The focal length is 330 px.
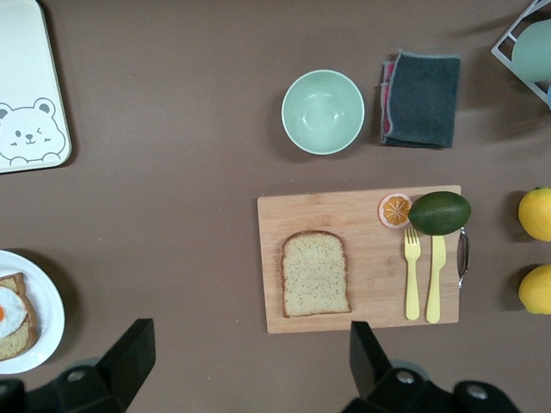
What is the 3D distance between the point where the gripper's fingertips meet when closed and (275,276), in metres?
0.401

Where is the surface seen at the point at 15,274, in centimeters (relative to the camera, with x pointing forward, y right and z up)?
(56.5, -44.8, -11.3)

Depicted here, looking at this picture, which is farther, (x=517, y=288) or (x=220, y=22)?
(x=517, y=288)

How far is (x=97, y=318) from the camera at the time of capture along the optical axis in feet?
1.949

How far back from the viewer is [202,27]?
0.517 metres

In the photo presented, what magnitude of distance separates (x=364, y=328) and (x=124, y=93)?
542 mm

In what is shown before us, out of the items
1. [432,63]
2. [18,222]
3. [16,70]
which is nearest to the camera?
[432,63]

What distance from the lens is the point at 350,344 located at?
14.8 centimetres

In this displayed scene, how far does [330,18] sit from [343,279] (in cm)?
41.2

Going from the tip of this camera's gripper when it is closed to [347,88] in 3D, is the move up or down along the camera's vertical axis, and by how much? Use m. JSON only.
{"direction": "up", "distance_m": 0.233}

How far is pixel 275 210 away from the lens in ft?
1.786

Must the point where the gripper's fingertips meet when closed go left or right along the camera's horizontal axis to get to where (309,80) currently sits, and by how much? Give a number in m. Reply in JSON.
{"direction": "right", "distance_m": 0.057}

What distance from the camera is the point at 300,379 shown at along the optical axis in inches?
23.68

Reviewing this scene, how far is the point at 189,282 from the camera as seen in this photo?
1.901 ft

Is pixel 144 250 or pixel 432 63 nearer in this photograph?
pixel 432 63

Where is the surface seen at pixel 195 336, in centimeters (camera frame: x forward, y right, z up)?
(59.4, -14.8, -23.1)

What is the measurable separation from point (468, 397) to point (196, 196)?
0.505m

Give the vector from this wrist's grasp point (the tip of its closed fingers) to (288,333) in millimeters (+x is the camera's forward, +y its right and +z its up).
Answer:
(424, 31, -162)

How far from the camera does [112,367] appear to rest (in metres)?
0.113

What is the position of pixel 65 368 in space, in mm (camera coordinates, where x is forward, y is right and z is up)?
(610, -393, -298)

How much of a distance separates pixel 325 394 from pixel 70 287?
1.636ft

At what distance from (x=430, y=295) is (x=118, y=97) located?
1.998 ft

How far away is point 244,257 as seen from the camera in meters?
0.571

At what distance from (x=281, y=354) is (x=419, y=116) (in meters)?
0.464

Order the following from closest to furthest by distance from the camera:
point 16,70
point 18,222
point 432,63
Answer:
point 432,63 → point 16,70 → point 18,222

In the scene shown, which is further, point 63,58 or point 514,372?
point 514,372

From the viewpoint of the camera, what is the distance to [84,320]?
59.5cm
